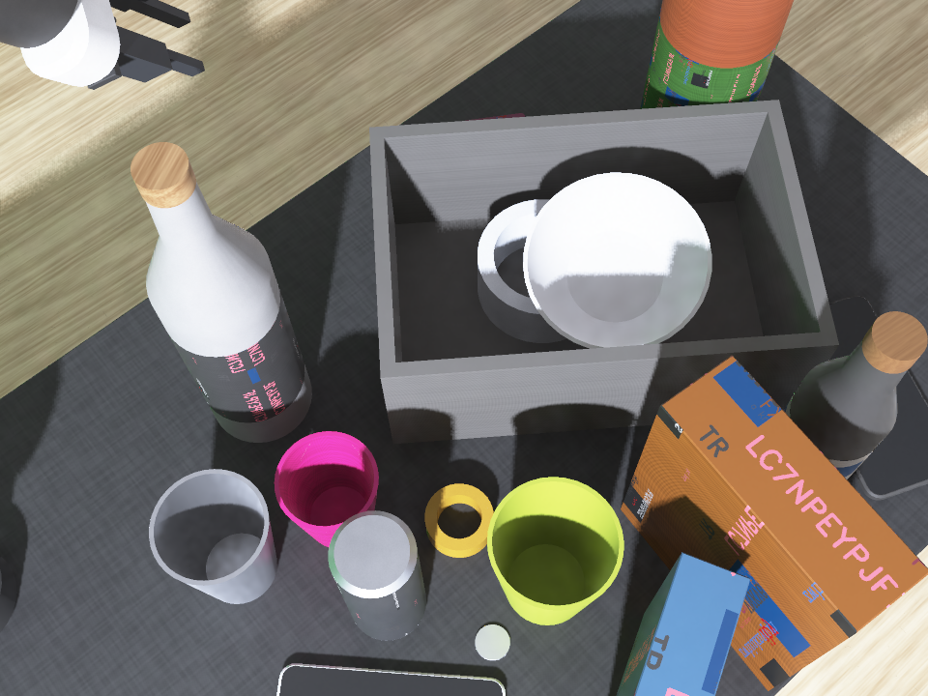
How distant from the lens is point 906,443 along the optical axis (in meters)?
0.812

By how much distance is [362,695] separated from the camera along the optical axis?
73.9 cm

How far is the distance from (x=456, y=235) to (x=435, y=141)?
0.361 feet

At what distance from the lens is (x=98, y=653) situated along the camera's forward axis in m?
0.761

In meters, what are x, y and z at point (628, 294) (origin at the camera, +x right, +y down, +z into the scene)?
(0.121, -0.039, 0.811)

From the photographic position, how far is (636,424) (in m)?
0.826

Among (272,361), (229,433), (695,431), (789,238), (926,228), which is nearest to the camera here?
(695,431)

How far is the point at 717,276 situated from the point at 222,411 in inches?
15.66

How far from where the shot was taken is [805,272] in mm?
748

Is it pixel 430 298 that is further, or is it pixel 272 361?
pixel 430 298

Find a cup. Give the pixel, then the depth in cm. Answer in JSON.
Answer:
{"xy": [554, 548], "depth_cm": 78.5}

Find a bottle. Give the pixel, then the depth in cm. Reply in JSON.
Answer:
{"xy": [858, 391], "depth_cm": 64.0}

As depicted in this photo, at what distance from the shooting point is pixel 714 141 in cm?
83.4

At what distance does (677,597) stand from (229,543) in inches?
13.20

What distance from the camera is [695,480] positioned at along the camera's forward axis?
64.4cm

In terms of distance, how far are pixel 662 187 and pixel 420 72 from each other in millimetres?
1033

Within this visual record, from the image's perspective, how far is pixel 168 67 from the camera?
639mm

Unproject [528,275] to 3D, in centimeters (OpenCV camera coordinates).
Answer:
(4.5, -5.1, 78.1)

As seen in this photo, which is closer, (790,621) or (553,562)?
(790,621)
